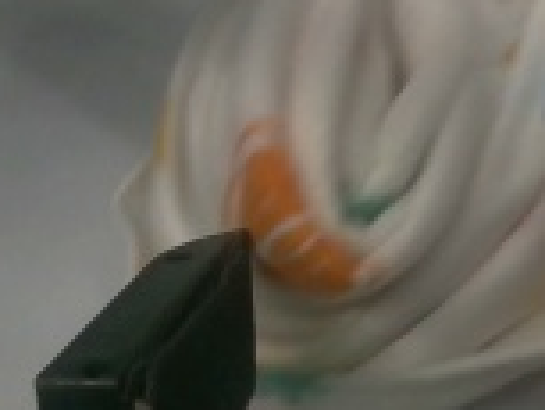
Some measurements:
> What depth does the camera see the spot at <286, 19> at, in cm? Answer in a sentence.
Seen from the camera, the spot at <286, 19> lies at a depth of 10.5 cm.
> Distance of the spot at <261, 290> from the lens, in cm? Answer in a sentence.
Looking through the camera, the spot at <261, 290> is about 10.0 cm away.
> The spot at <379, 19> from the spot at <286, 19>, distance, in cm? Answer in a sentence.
The direct distance between the spot at <379, 19> and the spot at <286, 19> works out to 1.3 cm.
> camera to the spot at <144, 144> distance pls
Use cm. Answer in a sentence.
Measured from the camera, the spot at <144, 144> is 17.5 cm away.
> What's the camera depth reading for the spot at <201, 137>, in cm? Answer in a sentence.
The estimated depth of the spot at <201, 137> from the camera is 10.9 cm.
